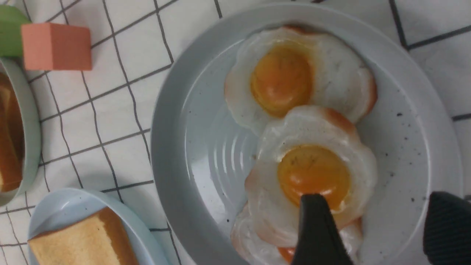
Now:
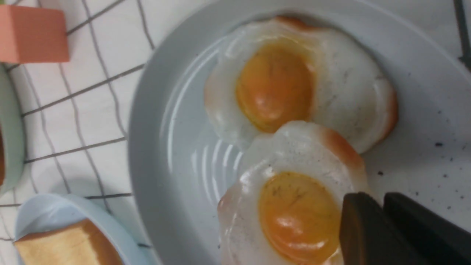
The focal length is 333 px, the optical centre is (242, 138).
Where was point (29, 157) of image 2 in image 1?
[45, 160]
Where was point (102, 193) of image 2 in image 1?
[116, 185]
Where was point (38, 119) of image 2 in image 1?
[57, 123]
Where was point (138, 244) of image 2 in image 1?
[149, 229]
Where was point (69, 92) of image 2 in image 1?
[89, 96]
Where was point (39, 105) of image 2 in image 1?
[58, 110]
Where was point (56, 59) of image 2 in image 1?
[81, 68]
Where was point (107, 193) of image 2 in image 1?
[120, 185]
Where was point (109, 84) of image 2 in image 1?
[128, 86]
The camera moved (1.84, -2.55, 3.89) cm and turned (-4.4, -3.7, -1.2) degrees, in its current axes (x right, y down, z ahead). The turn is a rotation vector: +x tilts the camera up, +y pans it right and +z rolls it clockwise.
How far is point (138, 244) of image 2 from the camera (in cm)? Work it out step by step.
In image 1: (149, 229)
Lens distortion: small
Corrected for the turn = (149, 229) rotated by (4.4, 3.7, 1.2) degrees = (172, 199)
Disparity in y = 199 - 244 = -45 px
Pixels from centre = 199 - 138 = 61 px
Depth = (focal length × move down - pixels from centre × move ahead) / disparity = (333 × (-2.55) - 61 × 3.89) / (-45) = (-849.15 - 237.29) / (-45) = -1086.44 / (-45) = 24.1 cm
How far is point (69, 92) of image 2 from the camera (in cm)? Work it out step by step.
In image 1: (89, 96)
Lens distortion: small
Corrected for the turn = (89, 96) rotated by (4.4, 3.7, 1.2) degrees = (114, 68)
Disparity in x = 114 - 69 = 45 px
Pixels from centre = 114 - 242 = -128 px
Depth = (focal length × move right - pixels from centre × move ahead) / disparity = (333 × 1.84 - (-128) × 3.89) / 45 = (612.72 - (-497.92)) / 45 = 1110.64 / 45 = 24.7 cm
